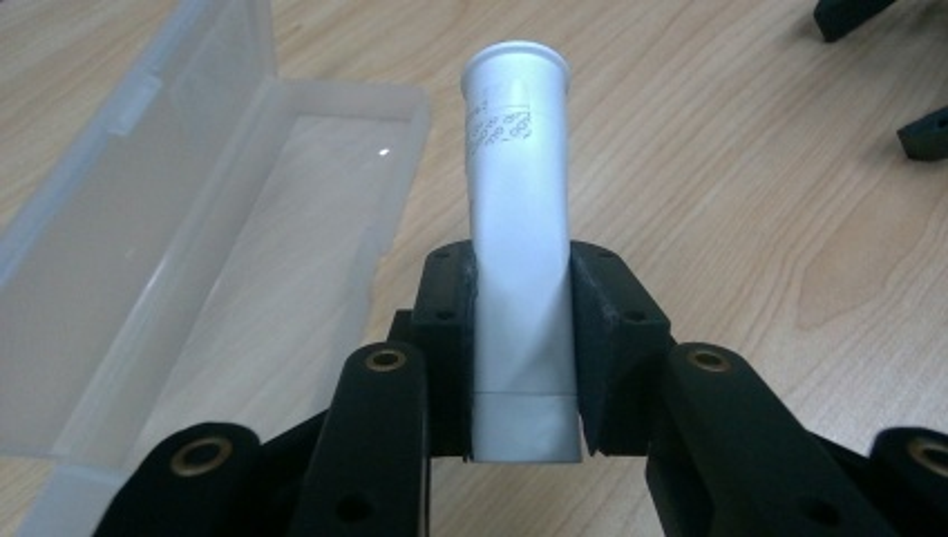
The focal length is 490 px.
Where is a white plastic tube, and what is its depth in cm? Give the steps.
Pixel: (515, 83)
Edges: (477, 254), (568, 251)
Size in the image = √((568 - 477)² + (254 - 251)²) = 91 px
Actual size ≈ 1.8 cm
Depth = focal length × actual size / size in the image = 490 × 1.8 / 91 = 9.7 cm
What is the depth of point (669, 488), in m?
0.07
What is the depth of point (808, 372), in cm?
15.6
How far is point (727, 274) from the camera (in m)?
0.17
